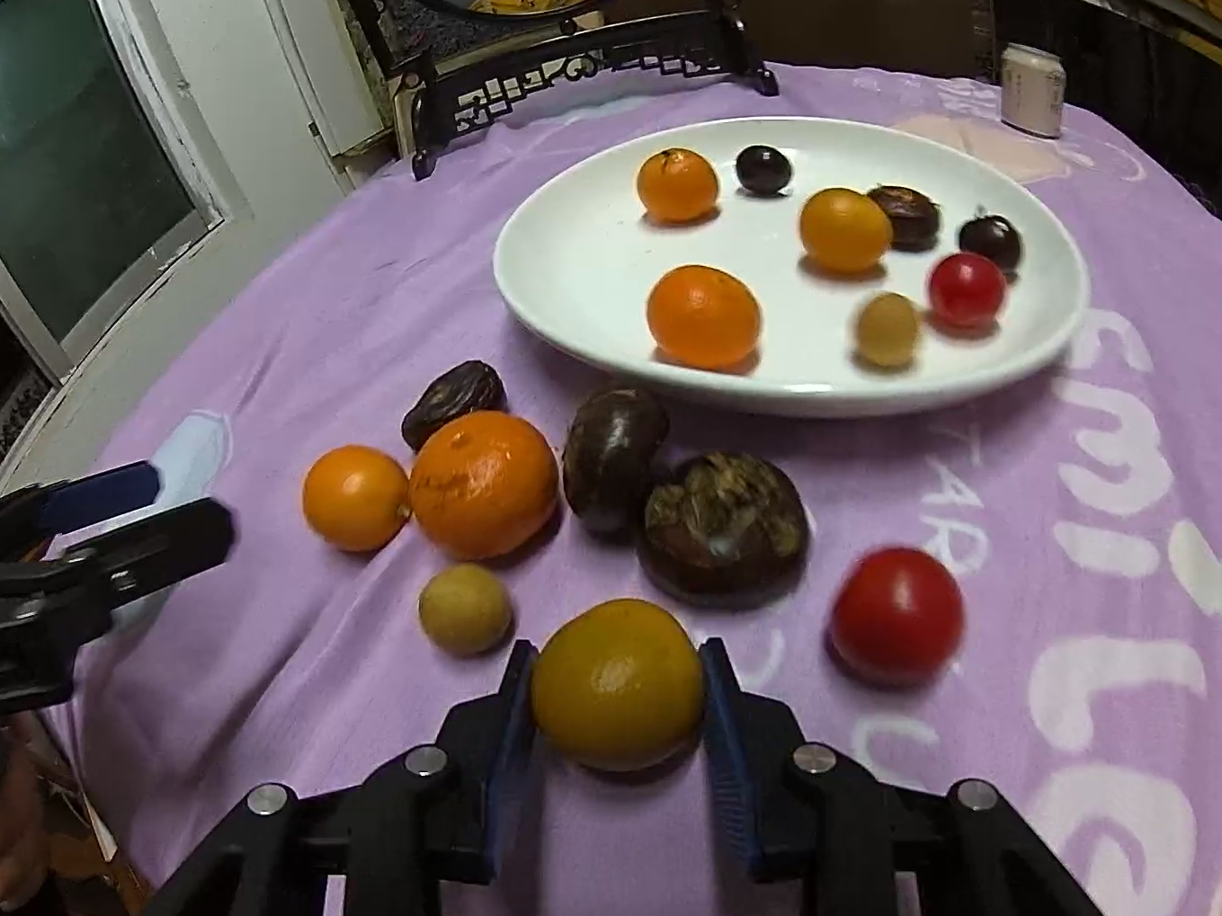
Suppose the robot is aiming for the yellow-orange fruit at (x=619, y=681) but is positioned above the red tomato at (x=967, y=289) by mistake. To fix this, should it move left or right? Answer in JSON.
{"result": "left"}

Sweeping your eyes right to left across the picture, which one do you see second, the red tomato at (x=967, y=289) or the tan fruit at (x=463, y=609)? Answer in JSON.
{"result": "the tan fruit"}

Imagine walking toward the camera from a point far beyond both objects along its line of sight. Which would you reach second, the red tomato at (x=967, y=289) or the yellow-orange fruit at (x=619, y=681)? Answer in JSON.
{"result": "the yellow-orange fruit"}

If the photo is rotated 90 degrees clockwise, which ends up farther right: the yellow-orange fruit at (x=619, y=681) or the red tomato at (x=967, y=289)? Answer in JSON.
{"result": "the red tomato"}

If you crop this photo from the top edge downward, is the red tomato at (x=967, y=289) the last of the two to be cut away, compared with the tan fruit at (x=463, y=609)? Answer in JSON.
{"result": "no"}

